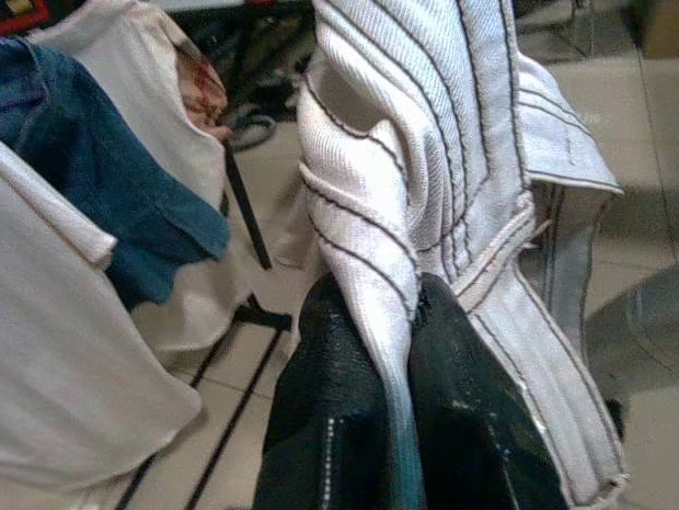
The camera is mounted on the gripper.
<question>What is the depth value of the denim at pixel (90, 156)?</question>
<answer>546mm</answer>
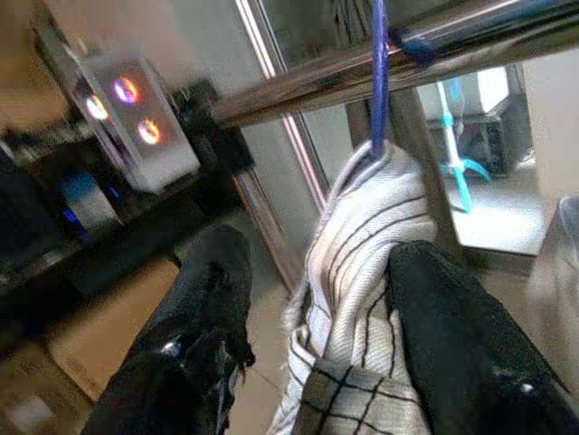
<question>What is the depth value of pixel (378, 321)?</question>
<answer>88mm</answer>
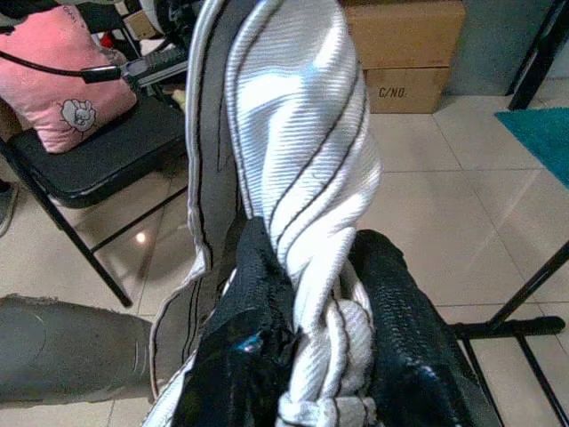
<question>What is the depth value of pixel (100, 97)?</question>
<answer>901mm</answer>
